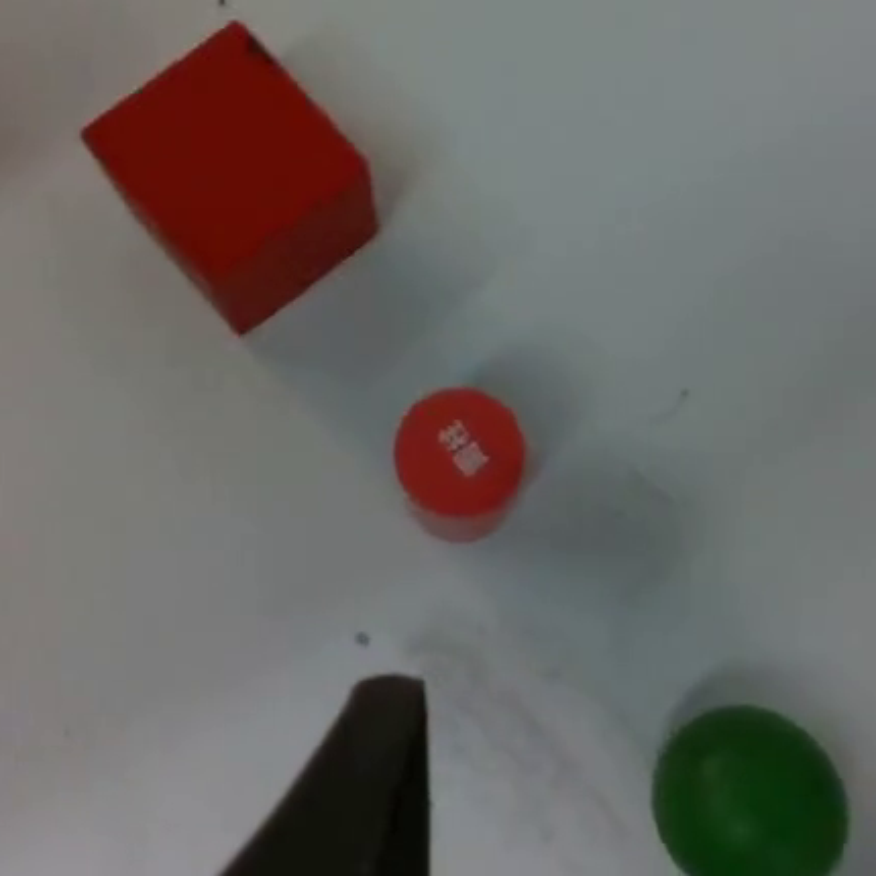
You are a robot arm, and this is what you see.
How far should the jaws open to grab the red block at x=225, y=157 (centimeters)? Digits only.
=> 4.8
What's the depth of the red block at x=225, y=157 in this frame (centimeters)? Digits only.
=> 28.9
